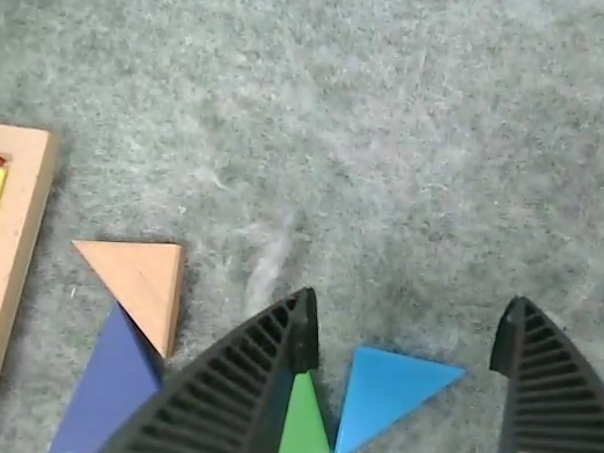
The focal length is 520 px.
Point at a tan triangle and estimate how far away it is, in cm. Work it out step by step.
Pixel: (141, 274)
Edges: (118, 301), (182, 250)
Span in pixels = √((182 − 118)² + (301 − 250)²) = 82 px
Actual span ≈ 2.6 cm
Distance from the camera = focal length × actual span / span in pixels = 520 × 2.6 / 82 = 16.5 cm
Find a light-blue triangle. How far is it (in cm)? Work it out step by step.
Pixel: (390, 384)
Edges: (357, 352), (401, 417)
Span in pixels = √((401 − 357)² + (417 − 352)²) = 78 px
Actual span ≈ 2.4 cm
Distance from the camera = focal length × actual span / span in pixels = 520 × 2.4 / 78 = 16.0 cm
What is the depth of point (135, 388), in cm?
16.5
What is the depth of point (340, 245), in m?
0.187
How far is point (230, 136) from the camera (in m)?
0.195
